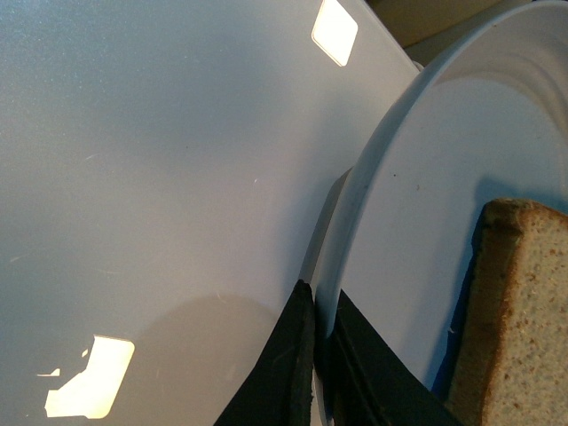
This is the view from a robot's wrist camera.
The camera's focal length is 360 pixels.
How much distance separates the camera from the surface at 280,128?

41.3 cm

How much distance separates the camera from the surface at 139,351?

31.6 cm

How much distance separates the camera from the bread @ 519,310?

13.2 cm

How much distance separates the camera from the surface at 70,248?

28.4 cm

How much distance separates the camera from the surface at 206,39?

35.4 cm

